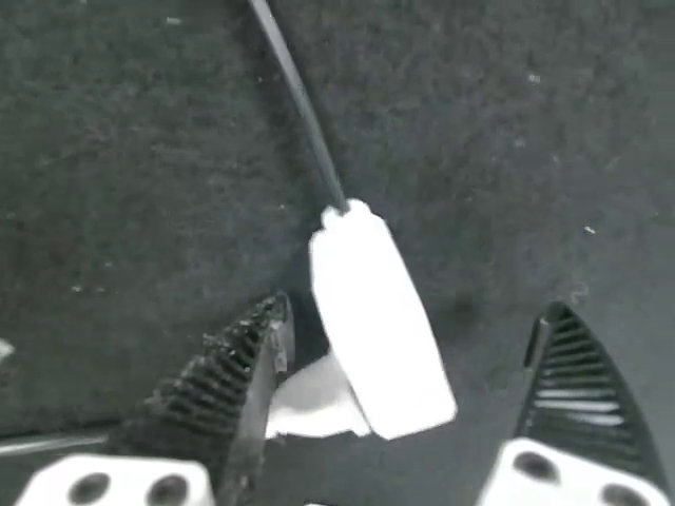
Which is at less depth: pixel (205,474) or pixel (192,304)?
pixel (205,474)

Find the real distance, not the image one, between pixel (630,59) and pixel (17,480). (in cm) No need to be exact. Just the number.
20

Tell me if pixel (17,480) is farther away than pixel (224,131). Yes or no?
yes

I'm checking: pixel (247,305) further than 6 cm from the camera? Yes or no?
yes

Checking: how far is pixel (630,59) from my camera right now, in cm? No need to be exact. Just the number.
11

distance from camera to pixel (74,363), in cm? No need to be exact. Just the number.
13

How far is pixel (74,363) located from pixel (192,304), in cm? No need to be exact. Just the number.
4

